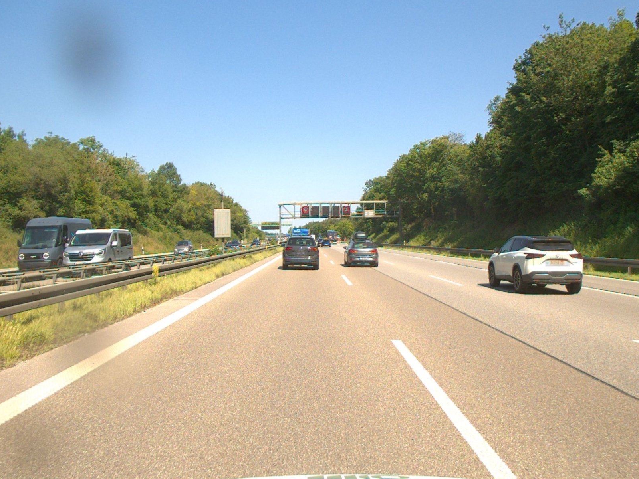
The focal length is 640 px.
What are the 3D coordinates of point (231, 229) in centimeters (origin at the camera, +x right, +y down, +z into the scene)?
(-550, -62, 4031)

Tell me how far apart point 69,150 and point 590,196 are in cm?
5672

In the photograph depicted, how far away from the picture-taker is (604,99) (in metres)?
44.9

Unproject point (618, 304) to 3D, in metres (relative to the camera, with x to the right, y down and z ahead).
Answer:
(7.13, 1.48, 15.34)

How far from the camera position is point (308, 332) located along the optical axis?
35.3 feet

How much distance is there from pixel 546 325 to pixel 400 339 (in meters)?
3.32

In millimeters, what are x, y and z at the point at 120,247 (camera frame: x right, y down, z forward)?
(-9278, 336, 30037)

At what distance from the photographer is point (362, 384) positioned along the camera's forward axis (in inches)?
271

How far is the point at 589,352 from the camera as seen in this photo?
8.87 m

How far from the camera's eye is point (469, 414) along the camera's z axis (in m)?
5.68

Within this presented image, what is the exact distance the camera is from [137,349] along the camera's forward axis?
29.2 ft

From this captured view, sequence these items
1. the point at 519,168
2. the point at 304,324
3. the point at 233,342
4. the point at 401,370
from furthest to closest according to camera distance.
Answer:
the point at 519,168 > the point at 304,324 > the point at 233,342 > the point at 401,370

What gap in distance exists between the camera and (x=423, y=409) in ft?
19.1

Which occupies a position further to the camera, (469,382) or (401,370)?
(401,370)

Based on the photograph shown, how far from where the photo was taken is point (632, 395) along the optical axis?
6.35 m

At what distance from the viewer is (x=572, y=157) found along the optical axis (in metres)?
49.7

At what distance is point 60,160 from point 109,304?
66630 millimetres

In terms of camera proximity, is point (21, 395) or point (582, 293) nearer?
point (21, 395)

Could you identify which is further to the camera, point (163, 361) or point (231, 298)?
point (231, 298)

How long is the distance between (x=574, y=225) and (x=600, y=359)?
41.9m

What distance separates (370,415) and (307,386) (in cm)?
124

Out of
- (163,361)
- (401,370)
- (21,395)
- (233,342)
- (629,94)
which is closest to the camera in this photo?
(21,395)

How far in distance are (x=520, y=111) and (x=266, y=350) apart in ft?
171
